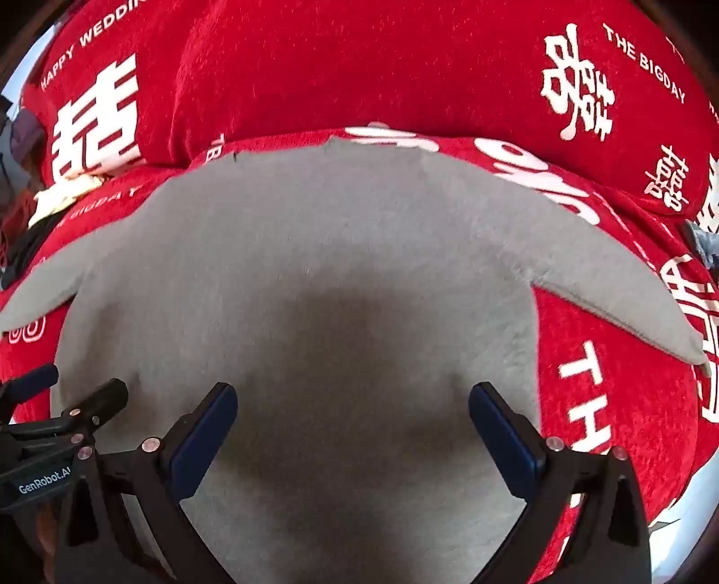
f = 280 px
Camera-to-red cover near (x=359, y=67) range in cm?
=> 25.3 cm
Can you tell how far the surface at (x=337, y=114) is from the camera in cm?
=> 31.7 cm
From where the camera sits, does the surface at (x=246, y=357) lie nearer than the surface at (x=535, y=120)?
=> yes
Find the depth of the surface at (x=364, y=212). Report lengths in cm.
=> 20.2 cm
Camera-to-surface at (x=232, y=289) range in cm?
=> 16.8 cm
